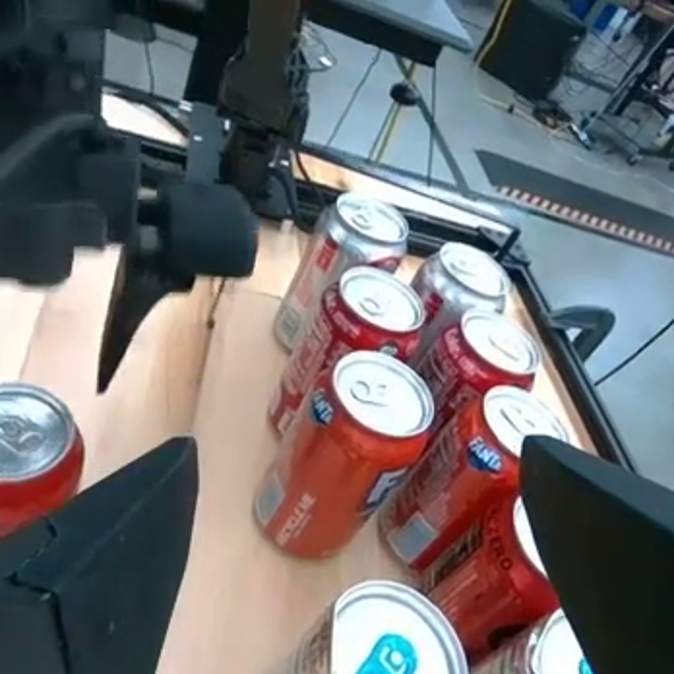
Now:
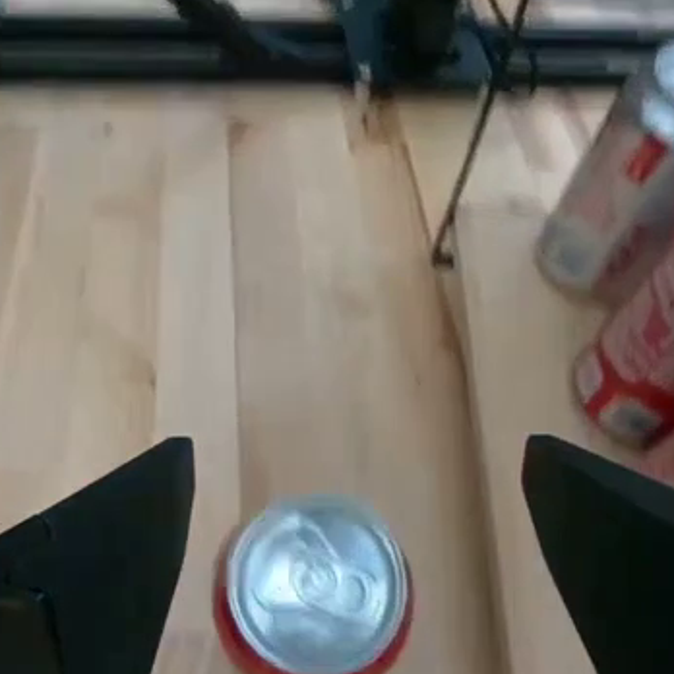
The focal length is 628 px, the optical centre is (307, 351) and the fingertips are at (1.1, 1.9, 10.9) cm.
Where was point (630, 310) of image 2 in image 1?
[297, 348]
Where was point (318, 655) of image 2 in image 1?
out of view
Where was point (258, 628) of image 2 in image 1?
out of view
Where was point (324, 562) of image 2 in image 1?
[19, 419]
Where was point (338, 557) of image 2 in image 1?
[27, 421]
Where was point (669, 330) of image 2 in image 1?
[309, 354]
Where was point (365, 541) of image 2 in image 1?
[52, 414]
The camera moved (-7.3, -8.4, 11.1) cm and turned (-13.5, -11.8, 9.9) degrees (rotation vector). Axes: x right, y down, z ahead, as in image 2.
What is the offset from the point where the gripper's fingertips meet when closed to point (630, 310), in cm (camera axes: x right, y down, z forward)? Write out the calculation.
Match in image 1: (297, 348)
Lens distortion: small
With the camera's turn undone = (297, 348) rotated by (13.5, 11.8, -9.9) degrees = (416, 186)
Shift in x = 416 - 630 = -214 px
Pixels from centre = 416 - 307 = 109 px
Depth = (focal length · move right - pixels from centre · move ahead) / shift = (628 · (-7.3) - 109 · 11.1) / (-214) = (-4584.4 - 1209.9) / (-214) = -5794.3 / (-214) = 27.1 cm
Right of the camera ≈ 14.1 cm
Down from the camera ≈ -1.8 cm
From the fingertips = (right, down, depth) - fingertips = (14.1, -1.8, 27.1) - (1.1, 1.9, 10.9) = (13.0, -3.7, 16.2) cm
Between the fingers? no
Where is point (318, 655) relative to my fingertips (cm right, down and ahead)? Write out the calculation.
Match in image 1: out of view, so can't triangulate
Estimated depth ≈ 18.0 cm
Right of the camera = (x - centre x) · depth / focal length = (318 - 307) · 18.0 / 628 = 0.3 cm
Down from the camera = (y - centre y) · depth / focal length = (655 - 351) · 18.0 / 628 = 8.7 cm
From the fingertips = (right, down, depth) - fingertips = (0.3, 8.7, 18.0) - (1.1, 1.9, 10.9) = (-0.8, 6.8, 7.1) cm
Between the fingers? no
